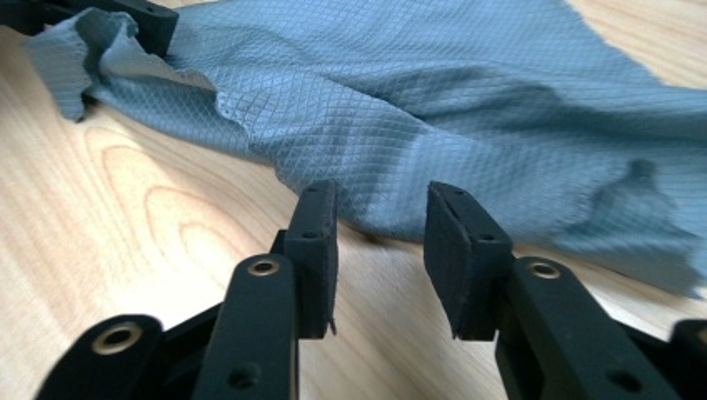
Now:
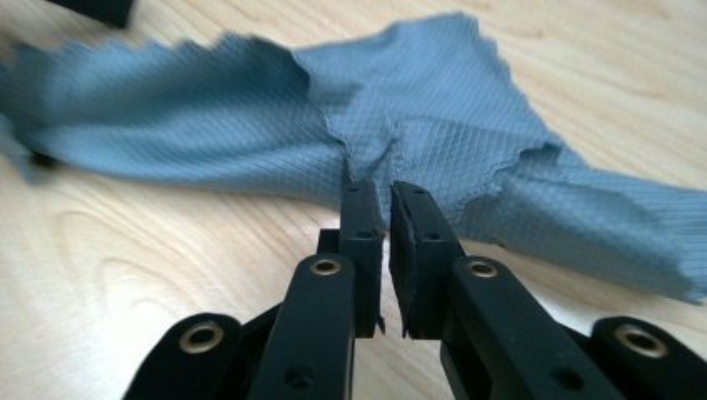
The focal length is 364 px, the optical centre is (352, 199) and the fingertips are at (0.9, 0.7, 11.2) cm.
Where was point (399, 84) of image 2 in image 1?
[440, 7]
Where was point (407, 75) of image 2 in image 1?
[451, 3]
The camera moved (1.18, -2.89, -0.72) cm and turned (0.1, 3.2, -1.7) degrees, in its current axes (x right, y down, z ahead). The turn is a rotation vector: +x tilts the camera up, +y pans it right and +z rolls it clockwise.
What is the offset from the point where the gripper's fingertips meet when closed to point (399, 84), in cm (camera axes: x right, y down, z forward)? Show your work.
Same point in image 1: (440, 7)
Lens distortion: small
Without the rotation = (440, 7) rotated by (-0.1, -3.2, 1.7) degrees = (424, 13)
Shift in y = 13 - 84 = -71 px
Pixels from centre = 13 - 199 = -186 px
Depth = (focal length * move down - pixels from centre * move ahead) / shift = (364 * (-2.89) - (-186) * (-0.72)) / (-71) = (-1051.96 - 133.92) / (-71) = -1185.88 / (-71) = 16.7 cm
Right of the camera = (x - centre x) * depth / focal length = (399 - 352) * 16.7 / 364 = 2.2 cm
Down from the camera = (y - centre y) * depth / focal length = (84 - 199) * 16.7 / 364 = -5.3 cm
Offset = (right, down, depth) - fingertips = (2.2, -5.3, 16.7) - (0.9, 0.7, 11.2) = (1.3, -6.0, 5.5) cm
Between the fingers? no
